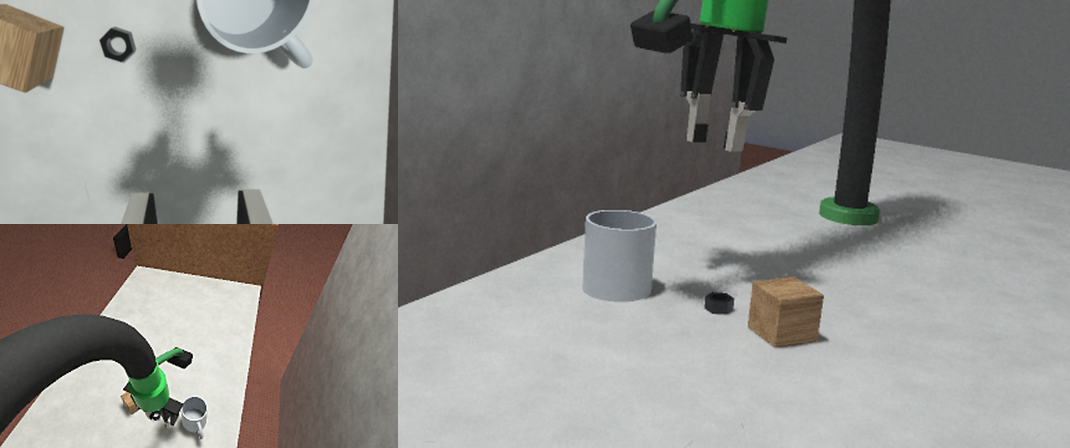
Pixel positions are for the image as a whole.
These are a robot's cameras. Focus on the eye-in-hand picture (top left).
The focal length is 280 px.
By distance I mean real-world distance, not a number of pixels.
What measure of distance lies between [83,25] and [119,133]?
109 millimetres

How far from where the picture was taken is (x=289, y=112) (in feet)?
0.917

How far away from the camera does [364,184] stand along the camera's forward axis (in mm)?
316

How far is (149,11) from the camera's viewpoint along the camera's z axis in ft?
0.786

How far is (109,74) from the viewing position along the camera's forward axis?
26.0 cm

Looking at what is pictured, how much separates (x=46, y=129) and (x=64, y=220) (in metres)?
0.121

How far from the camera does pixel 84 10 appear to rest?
9.37 inches

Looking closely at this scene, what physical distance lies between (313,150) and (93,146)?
0.234m

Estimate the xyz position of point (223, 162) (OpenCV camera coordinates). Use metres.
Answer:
(0.027, 0.055, 0.301)

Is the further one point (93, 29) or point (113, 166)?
point (113, 166)

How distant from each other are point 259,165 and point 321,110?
0.285 ft

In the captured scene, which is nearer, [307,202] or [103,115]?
[103,115]

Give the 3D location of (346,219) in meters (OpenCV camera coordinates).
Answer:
(0.179, 0.130, 0.336)

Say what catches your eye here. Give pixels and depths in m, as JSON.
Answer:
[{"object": "nut", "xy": [109, 48], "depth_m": 0.242}, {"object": "cube", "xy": [27, 48], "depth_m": 0.202}, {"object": "mug", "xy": [259, 25], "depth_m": 0.242}]

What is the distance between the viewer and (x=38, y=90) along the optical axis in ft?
0.869

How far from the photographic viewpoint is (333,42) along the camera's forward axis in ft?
0.830

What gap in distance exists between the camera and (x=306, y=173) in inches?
12.15

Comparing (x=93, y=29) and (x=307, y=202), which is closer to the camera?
(x=93, y=29)
